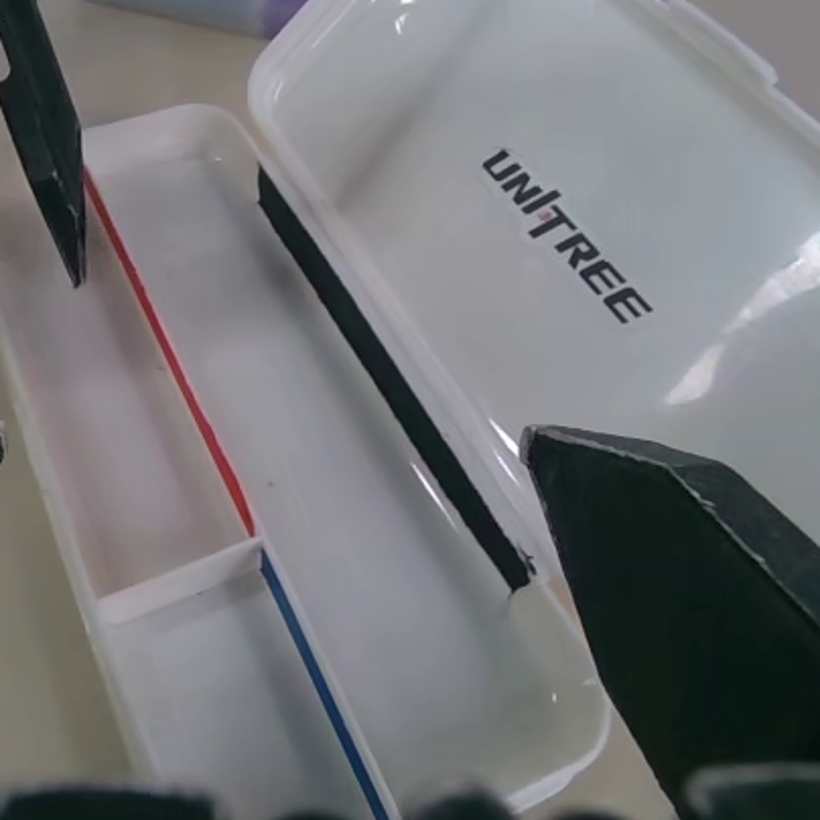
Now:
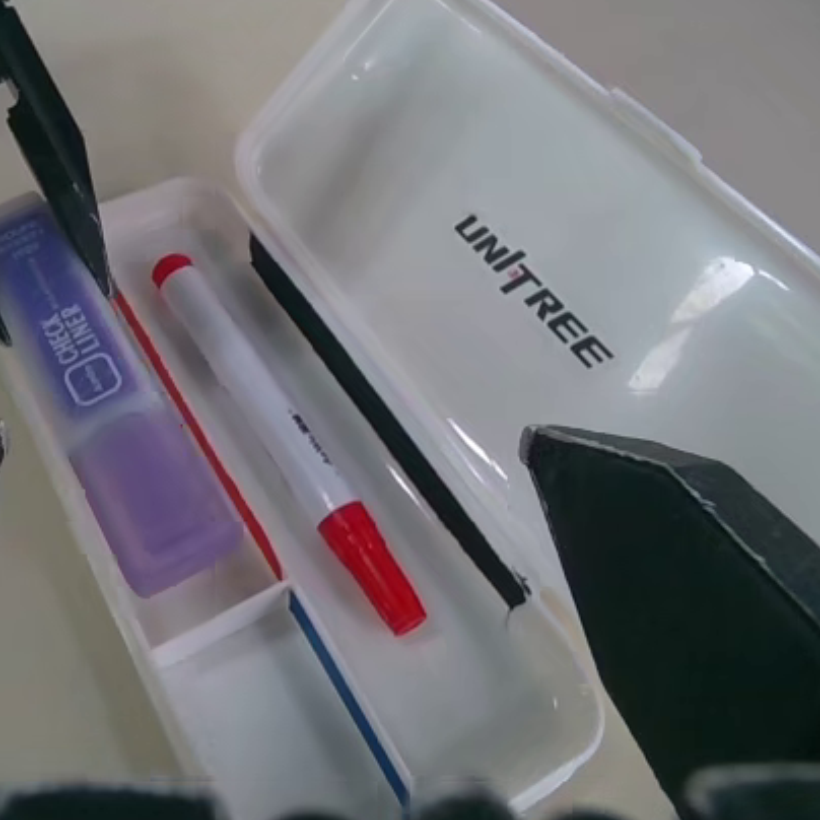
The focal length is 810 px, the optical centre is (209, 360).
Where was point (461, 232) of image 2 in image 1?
[490, 169]
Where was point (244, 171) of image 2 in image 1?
[258, 100]
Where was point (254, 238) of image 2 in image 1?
[263, 173]
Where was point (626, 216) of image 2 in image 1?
[680, 151]
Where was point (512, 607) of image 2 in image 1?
[514, 589]
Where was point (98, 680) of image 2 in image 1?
[42, 631]
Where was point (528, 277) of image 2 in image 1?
[561, 219]
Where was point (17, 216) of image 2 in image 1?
moved
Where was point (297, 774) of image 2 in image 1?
[253, 753]
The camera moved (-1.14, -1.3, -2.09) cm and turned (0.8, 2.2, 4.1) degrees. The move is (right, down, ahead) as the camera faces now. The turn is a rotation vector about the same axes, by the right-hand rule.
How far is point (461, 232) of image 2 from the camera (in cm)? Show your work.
In image 1: (490, 169)
Lens distortion: small
Corrected for the turn = (490, 169) rotated by (-0.8, -2.2, -4.1) degrees = (441, 165)
Parallax in y = 165 - 232 = -67 px
Pixels from centre = 165 - 360 = -195 px
Depth = (focal length * move down - pixels from centre * move ahead) / parallax = (810 * (-1.3) - (-195) * (-2.09)) / (-67) = (-1053 - 407.55) / (-67) = -1460.55 / (-67) = 21.8 cm
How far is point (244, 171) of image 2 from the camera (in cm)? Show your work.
In image 1: (258, 100)
Lens distortion: small
Corrected for the turn = (258, 100) rotated by (-0.8, -2.2, -4.1) degrees = (209, 111)
Parallax in y = 111 - 171 = -60 px
Pixels from centre = 111 - 360 = -249 px
Depth = (focal length * move down - pixels from centre * move ahead) / parallax = (810 * (-1.3) - (-249) * (-2.09)) / (-60) = (-1053 - 520.41) / (-60) = -1573.41 / (-60) = 26.2 cm
